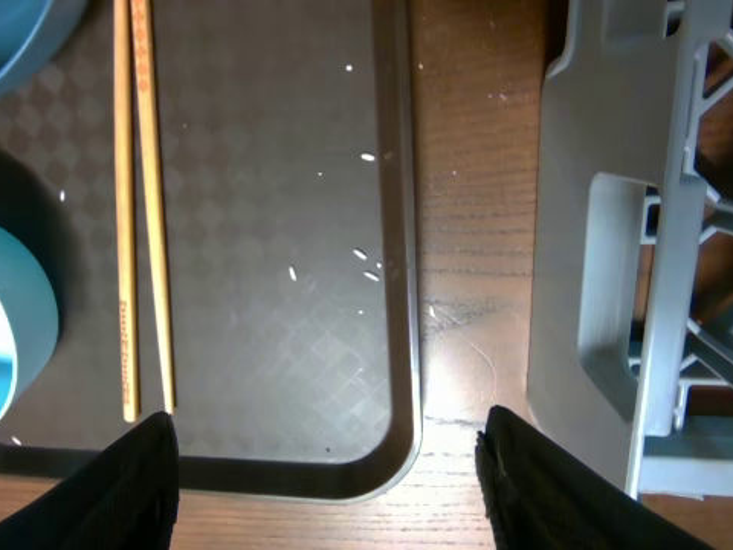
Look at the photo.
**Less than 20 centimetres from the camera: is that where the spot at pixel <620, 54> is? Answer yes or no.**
Yes.

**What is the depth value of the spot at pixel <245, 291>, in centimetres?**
24.1 centimetres.

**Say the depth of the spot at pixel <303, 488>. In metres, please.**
0.261 metres.

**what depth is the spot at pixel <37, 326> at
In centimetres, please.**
23.3 centimetres.

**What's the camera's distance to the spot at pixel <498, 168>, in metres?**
0.217 metres.

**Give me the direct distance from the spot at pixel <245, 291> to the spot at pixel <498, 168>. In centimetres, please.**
13.0 centimetres.

